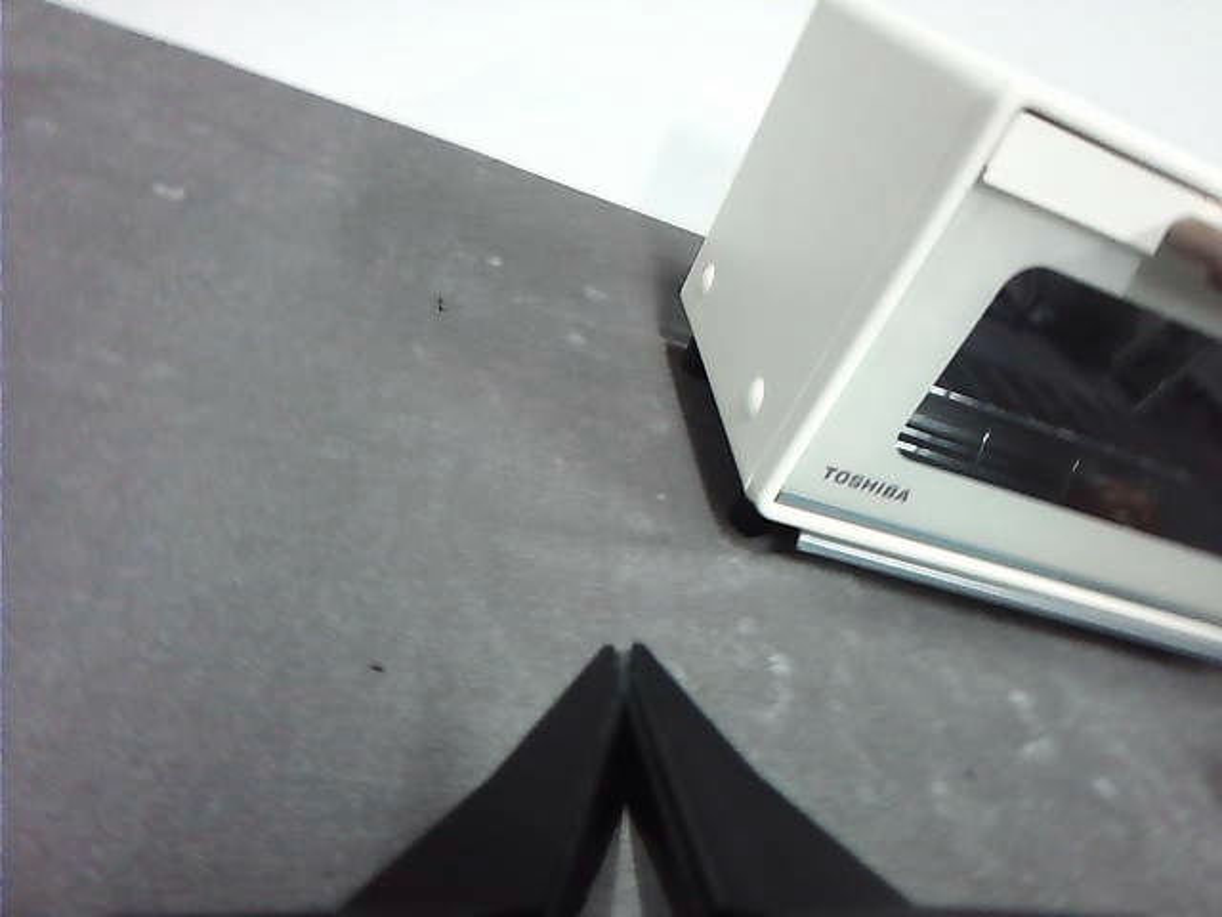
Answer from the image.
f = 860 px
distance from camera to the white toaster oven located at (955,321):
313 mm.
